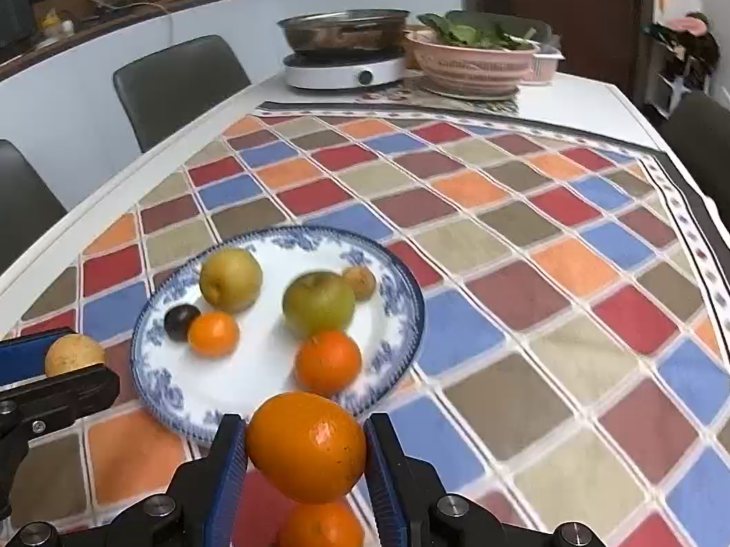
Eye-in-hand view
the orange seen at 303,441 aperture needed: 0.034 metres
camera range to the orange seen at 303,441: 0.106 metres
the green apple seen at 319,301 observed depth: 0.268 metres
